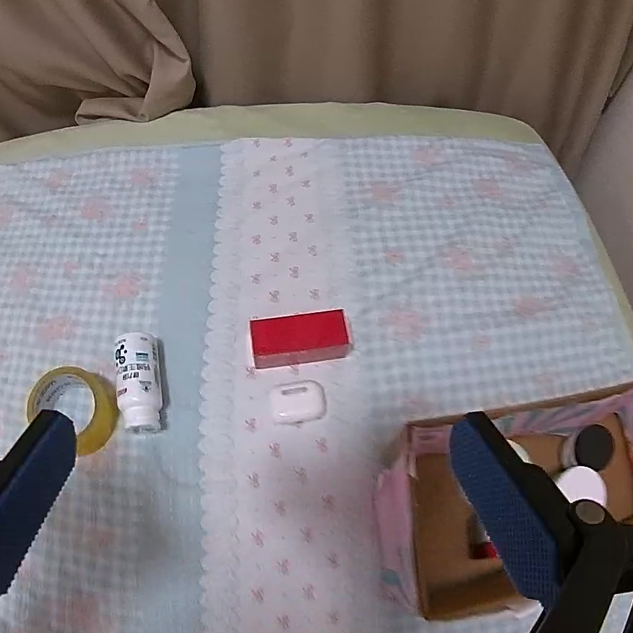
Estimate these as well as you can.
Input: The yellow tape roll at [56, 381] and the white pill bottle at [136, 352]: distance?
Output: 104 mm
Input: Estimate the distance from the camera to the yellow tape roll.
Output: 450 mm
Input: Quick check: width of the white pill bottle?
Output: 48 mm
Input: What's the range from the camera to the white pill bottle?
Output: 450 mm
